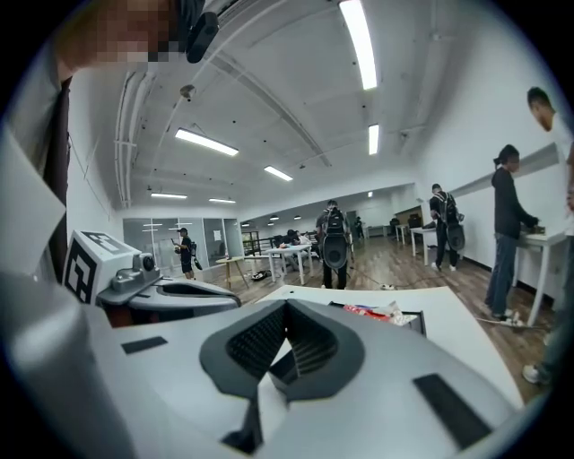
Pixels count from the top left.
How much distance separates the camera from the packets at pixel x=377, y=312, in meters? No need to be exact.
0.25 meters.
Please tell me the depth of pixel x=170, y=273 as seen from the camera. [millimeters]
3795 millimeters.
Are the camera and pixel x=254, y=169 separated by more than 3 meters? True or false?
True.
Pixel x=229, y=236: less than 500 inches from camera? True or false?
True.
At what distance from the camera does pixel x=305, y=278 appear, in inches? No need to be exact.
116 inches.
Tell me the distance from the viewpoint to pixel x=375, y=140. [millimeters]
2338 millimeters.
